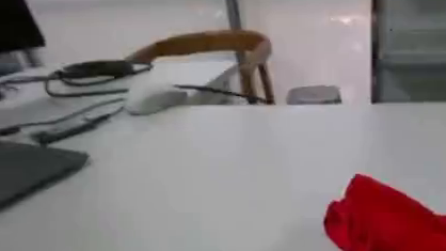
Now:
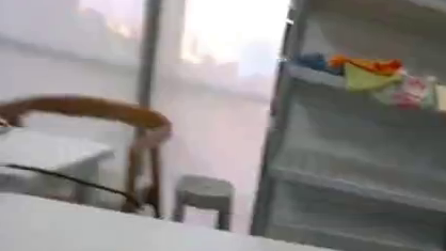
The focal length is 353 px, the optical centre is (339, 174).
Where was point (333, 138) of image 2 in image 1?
[437, 10]
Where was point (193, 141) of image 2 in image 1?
[291, 53]
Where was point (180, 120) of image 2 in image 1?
[275, 34]
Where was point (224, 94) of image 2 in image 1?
out of view
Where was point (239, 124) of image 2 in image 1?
[331, 23]
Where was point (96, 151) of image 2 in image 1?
[227, 65]
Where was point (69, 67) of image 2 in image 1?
[166, 9]
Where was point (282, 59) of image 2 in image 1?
out of view
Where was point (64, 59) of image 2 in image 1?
[160, 2]
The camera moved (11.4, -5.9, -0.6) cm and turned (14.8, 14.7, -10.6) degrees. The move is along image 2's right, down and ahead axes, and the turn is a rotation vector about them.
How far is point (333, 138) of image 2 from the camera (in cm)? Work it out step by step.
In image 1: (437, 10)
Lens distortion: small
With the camera's turn undone = (437, 10) rotated by (-14.8, -14.7, 10.6) degrees = (358, 125)
Disparity in x = 358 - 333 = 25 px
Pixels from centre = 358 - 339 = 19 px
Depth = (focal length * move right - pixels from centre * move ahead) / disparity = (353 * 11.4 - 19 * (-0.6)) / 25 = (4024.2 - (-11.4)) / 25 = 4035.6 / 25 = 161.4 cm
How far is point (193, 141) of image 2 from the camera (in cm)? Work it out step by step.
In image 1: (291, 53)
Lens distortion: small
With the camera's turn undone = (291, 53) rotated by (-14.8, -14.7, 10.6) degrees = (215, 129)
Disparity in x = 215 - 193 = 22 px
Pixels from centre = 215 - 339 = -124 px
Depth = (focal length * move right - pixels from centre * move ahead) / disparity = (353 * 11.4 - (-124) * (-0.6)) / 22 = (4024.2 - 74.4) / 22 = 3949.8 / 22 = 179.5 cm
